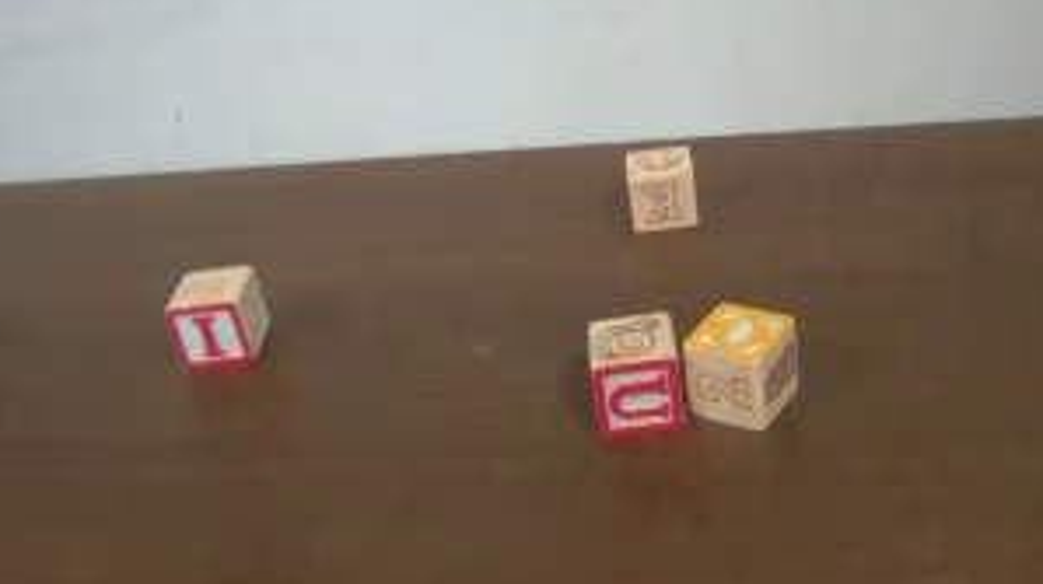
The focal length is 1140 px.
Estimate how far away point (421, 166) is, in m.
0.638
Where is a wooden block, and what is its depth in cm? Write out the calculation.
Pixel: (743, 347)
Edges: (742, 305), (742, 424)
Size in pixels = 424 - 305 = 119 px
Actual size ≈ 4.2 cm
Distance from the camera = focal length × actual size / size in pixels = 1140 × 4.2 / 119 = 40.2 cm
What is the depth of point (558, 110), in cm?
63.0
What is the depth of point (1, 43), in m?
0.633
